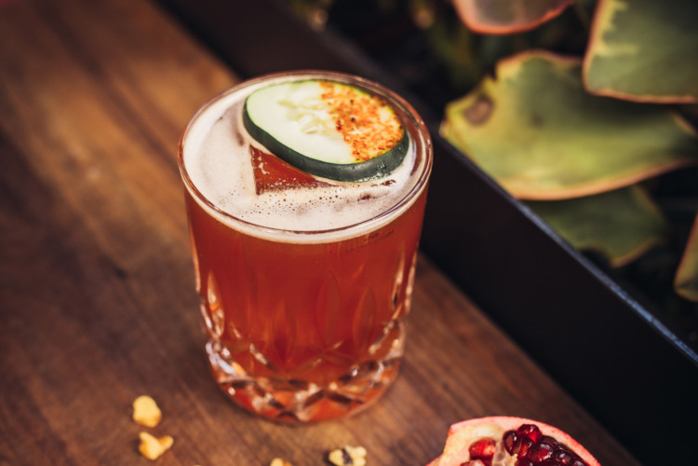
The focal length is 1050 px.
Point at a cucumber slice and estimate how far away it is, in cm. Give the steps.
Location: (327, 130)
Edges: (245, 107), (407, 150)
Size in pixels = √((407 − 245)² + (150 − 107)²) = 168 px
Physical size ≈ 5.5 cm
Depth = focal length × physical size ÷ size in pixels = 1050 × 5.5 ÷ 168 = 34.4 cm
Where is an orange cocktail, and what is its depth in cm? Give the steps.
Location: (300, 262)
Edges: (269, 77), (325, 416)
Size in pixels = √((325 − 269)² + (416 − 77)²) = 344 px
Physical size ≈ 11.4 cm
Depth = focal length × physical size ÷ size in pixels = 1050 × 11.4 ÷ 344 = 34.8 cm
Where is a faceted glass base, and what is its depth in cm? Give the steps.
Location: (302, 390)
Edges: (221, 387), (394, 379)
Size in pixels = √((394 − 221)² + (387 − 379)²) = 173 px
Physical size ≈ 6.4 cm
Depth = focal length × physical size ÷ size in pixels = 1050 × 6.4 ÷ 173 = 38.8 cm
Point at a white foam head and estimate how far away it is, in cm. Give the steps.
Location: (293, 206)
Edges: (180, 161), (422, 189)
Size in pixels = √((422 − 180)² + (189 − 161)²) = 244 px
Physical size ≈ 7.8 cm
Depth = focal length × physical size ÷ size in pixels = 1050 × 7.8 ÷ 244 = 33.6 cm
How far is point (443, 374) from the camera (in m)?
0.405
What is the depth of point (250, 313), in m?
0.358
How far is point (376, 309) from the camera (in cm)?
36.5
